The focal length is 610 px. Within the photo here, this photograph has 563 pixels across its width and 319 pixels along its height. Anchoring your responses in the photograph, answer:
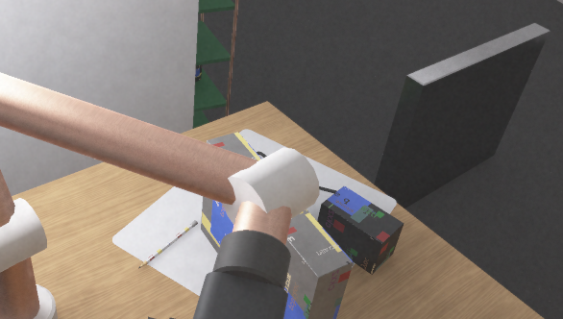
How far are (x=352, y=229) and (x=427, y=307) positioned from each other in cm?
16.8

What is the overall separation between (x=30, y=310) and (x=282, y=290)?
418mm

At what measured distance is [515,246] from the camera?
2.467 m

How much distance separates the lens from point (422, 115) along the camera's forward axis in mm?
2160

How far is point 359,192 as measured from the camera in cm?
115.1

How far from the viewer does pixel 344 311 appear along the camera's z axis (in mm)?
935

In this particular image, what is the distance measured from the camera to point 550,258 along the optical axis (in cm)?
243.8

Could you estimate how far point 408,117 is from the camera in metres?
2.138

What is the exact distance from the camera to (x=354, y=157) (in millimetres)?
2781

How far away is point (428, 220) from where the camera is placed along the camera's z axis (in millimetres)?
2519

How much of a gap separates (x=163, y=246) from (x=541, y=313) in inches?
67.92

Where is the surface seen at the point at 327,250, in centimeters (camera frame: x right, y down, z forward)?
(5.7, 11.4, 76.7)

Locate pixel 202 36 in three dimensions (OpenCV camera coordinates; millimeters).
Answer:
(-291, -450, 2232)

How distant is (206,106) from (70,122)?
1614mm

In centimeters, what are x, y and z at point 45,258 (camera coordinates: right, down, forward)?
(-36.3, 15.3, 93.9)

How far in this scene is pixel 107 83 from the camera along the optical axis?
140.0cm
